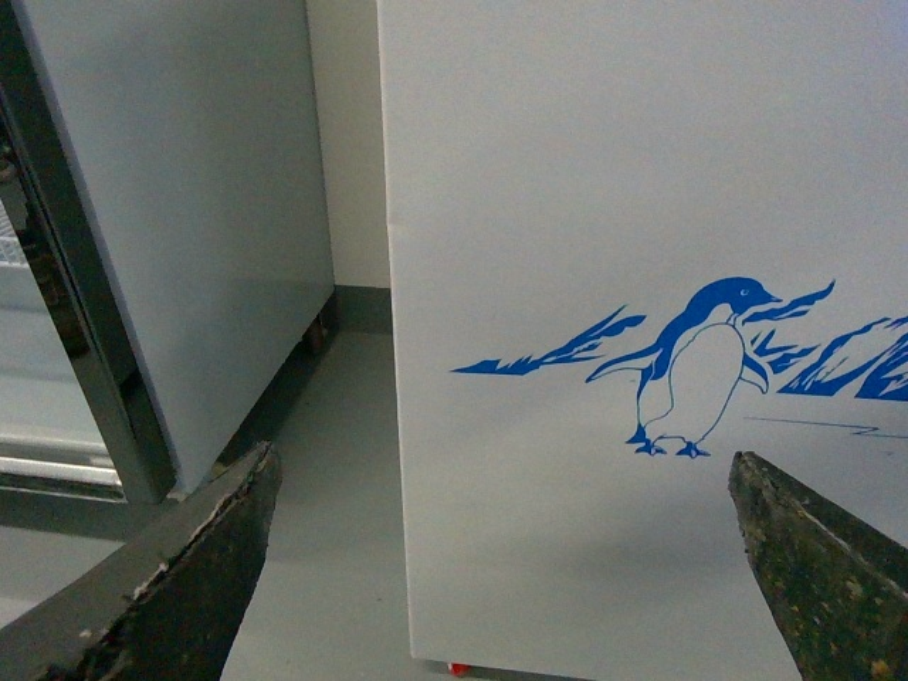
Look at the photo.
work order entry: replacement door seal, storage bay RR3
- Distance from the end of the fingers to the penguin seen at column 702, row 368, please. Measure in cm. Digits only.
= 26.3
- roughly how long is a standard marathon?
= about 42 kilometres
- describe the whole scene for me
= it's an indoor view of a large pale appliance-like box decorated with a blue icy landscape and a bird. to the left stands another grey unit with a dark frame and a see-through front, with a gap of grey floor between them. two dark, scuffed gripper fingers poke in from the lower corners.
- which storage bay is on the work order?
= the work order lists storage bay RR3.
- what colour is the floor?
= grey
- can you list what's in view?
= there's a big pale panel with a blue drawing on it, a grey cabinet with a dark-framed front, a grey floor, a bit of wall and two worn gripper fingers.
